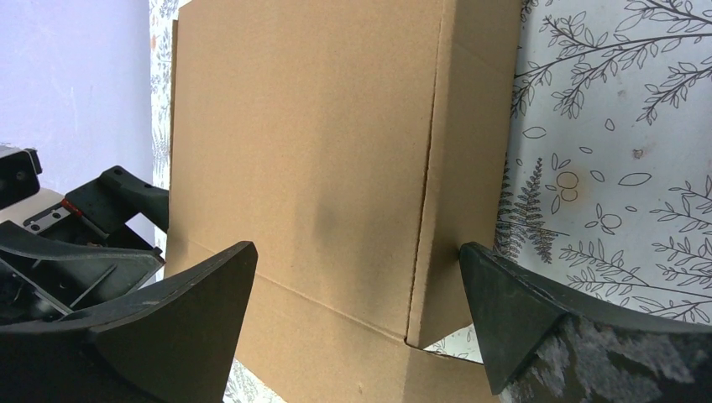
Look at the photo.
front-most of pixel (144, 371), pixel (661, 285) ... Pixel (144, 371).
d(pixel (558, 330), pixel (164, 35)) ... 705 mm.
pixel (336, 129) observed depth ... 168 mm.
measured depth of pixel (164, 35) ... 595 mm.
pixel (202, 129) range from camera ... 275 mm.
